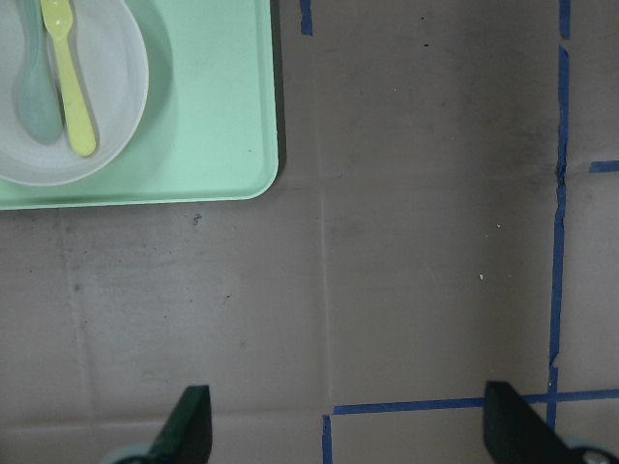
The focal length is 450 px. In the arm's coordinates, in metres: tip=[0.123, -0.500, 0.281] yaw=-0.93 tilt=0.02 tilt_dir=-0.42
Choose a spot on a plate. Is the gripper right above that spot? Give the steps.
Plate: pixel (108, 47)
Going straight down, the gripper lands at: (322, 264)
Offset right in the picture: about -0.188 m
Offset up in the picture: about 0.205 m
Picture right, in the arm's axes = (cos(yaw), sin(yaw)) = (cos(-0.93), sin(-0.93)) = (0.598, -0.802)
Picture up, in the arm's axes = (-sin(yaw), cos(yaw)) = (0.802, 0.598)
Move = offset right * picture right + offset up * picture up = -0.188 * (0.598, -0.802) + 0.205 * (0.802, 0.598) = (0.052, 0.273) m
Target = tip + move = (0.123, -0.500) + (0.052, 0.273) = (0.175, -0.227) m
Distance to move = sqrt(0.052^2 + 0.273^2) = 0.278 m
Lined up (within 0.02 m)? 0.278 >= 0.02, so no
